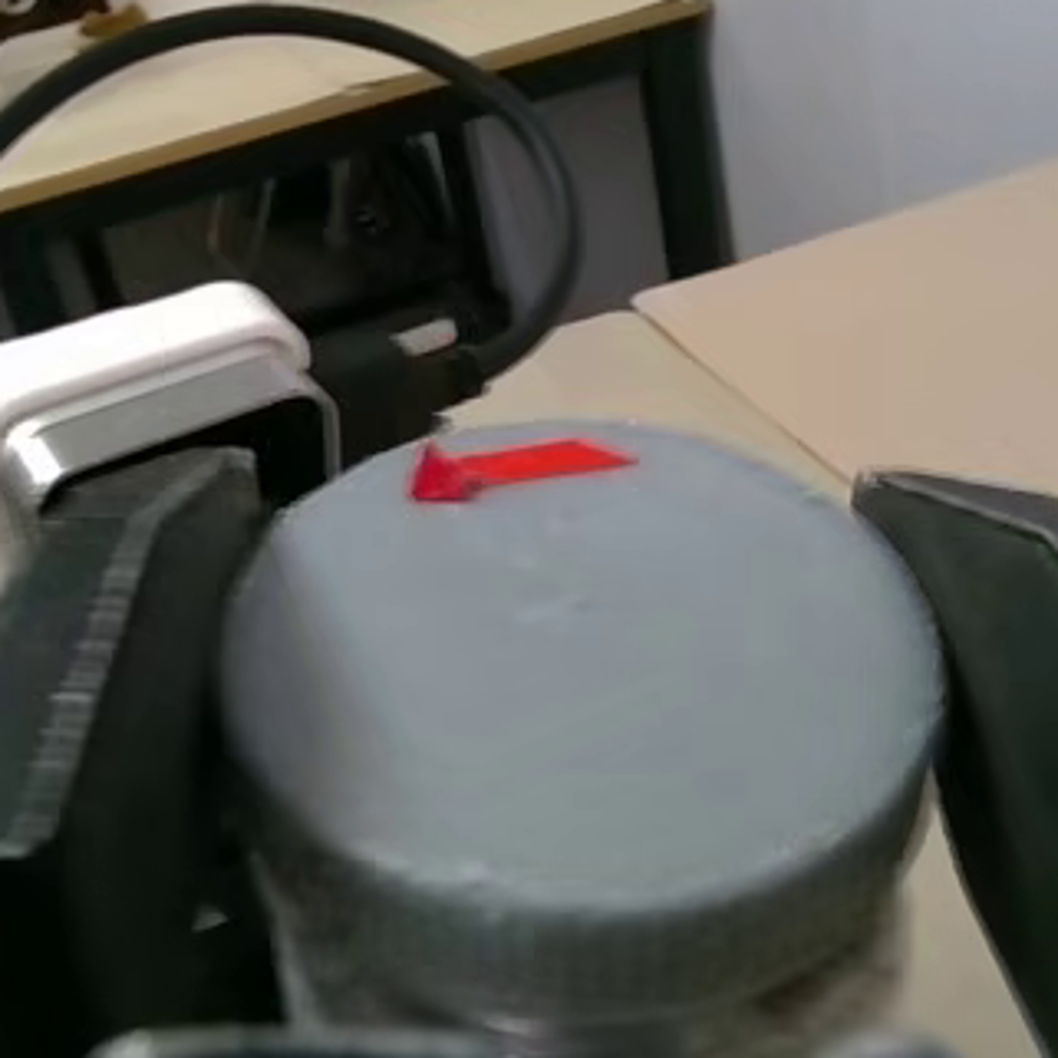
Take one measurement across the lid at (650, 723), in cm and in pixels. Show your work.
Physical size ≈ 4.2 cm
Opposite edges: (232, 723), (937, 723)
Apparent size = 937 - 232 = 705 px
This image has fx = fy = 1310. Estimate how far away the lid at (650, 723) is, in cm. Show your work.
Depth = focal length · physical size / apparent size = 1310 · 4.2 / 705 = 7.8 cm
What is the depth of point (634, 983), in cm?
6.8
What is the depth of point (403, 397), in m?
0.194
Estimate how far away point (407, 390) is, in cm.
19.4
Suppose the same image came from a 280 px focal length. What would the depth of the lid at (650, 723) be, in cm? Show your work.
Depth = focal length · physical size / apparent size = 280 · 4.2 / 705 = 1.7 cm
